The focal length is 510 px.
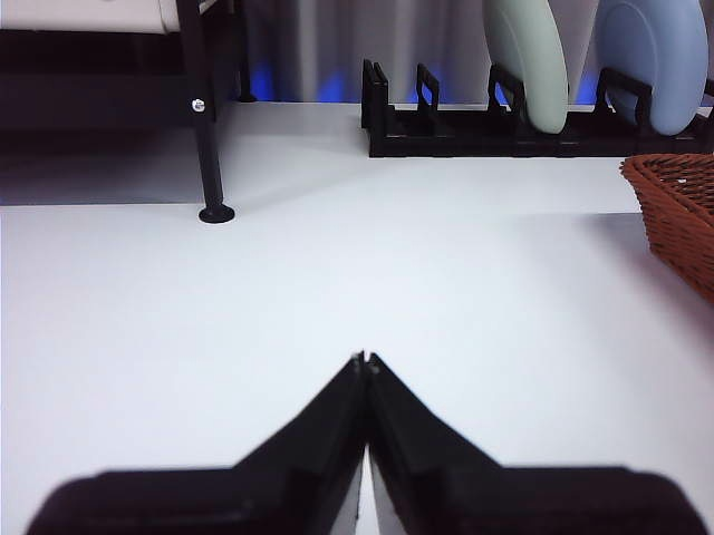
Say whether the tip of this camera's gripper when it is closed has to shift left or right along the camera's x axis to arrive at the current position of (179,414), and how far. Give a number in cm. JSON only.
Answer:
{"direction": "left", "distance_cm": 9.1}

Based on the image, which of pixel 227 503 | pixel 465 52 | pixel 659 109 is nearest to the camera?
pixel 227 503

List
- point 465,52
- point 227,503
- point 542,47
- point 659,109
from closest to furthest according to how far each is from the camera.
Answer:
point 227,503, point 542,47, point 659,109, point 465,52

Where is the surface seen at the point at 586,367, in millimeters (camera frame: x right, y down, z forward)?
(125, 56, 288)

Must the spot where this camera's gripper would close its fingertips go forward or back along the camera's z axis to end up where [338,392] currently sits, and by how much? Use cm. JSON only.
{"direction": "back", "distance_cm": 2.8}

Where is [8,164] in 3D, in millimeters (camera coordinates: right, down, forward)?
(-345, -100, 490)

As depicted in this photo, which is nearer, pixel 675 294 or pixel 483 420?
pixel 483 420

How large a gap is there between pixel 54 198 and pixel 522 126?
465 mm

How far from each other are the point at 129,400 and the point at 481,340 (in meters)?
0.195

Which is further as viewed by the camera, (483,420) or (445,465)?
(483,420)

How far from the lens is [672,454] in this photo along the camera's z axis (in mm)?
242

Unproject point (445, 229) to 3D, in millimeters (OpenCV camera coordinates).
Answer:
(67, -33, 420)

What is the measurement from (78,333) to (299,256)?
148mm

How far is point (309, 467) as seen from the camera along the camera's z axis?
7.7 cm

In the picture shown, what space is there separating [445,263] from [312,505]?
31.6 cm

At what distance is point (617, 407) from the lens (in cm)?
26.5

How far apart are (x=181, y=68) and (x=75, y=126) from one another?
0.082 metres

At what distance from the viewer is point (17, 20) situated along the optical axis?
1.042 feet

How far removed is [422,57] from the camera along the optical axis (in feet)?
2.355

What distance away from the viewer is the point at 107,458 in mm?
227

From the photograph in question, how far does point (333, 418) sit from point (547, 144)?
537mm

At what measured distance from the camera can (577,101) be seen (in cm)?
77.3

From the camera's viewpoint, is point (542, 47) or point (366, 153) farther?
point (366, 153)

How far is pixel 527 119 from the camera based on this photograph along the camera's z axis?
0.553 m

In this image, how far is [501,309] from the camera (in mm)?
330

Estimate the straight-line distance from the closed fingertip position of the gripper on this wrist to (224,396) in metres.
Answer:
0.150

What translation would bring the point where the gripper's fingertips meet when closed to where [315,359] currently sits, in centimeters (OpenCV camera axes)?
(-2.8, 2.4, 15.1)
